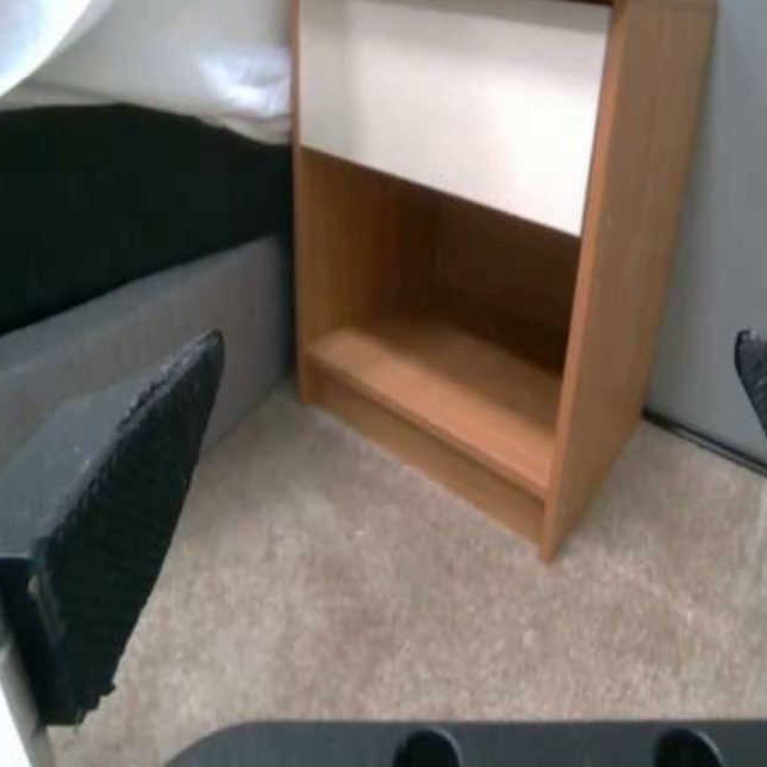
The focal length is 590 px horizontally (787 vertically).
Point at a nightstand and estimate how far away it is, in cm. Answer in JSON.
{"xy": [495, 115], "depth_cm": 54.1}
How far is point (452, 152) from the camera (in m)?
0.58
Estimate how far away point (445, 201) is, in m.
0.93
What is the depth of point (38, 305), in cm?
54.6
